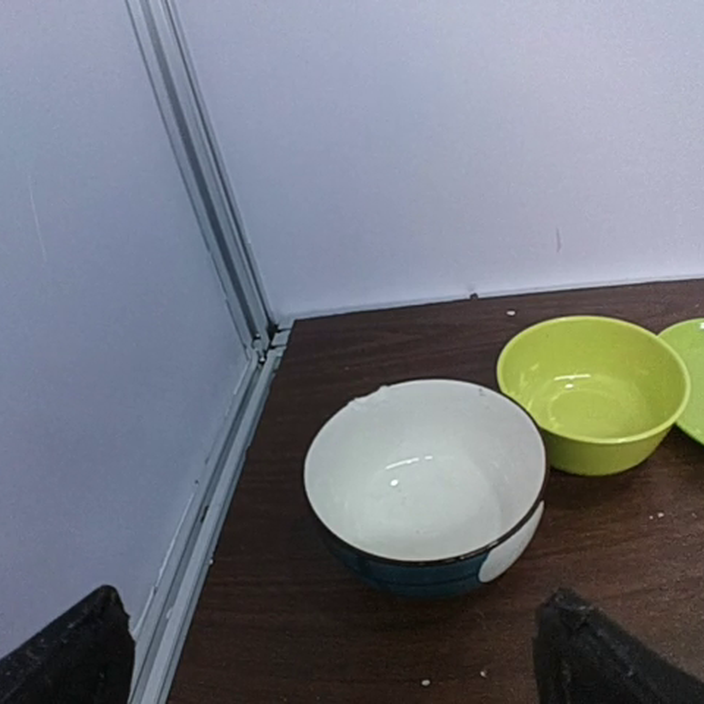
Question: What lateral offset separates the white bowl at pixel (427, 470) from the gripper's fingertips?
Answer: That's 5.1 centimetres right.

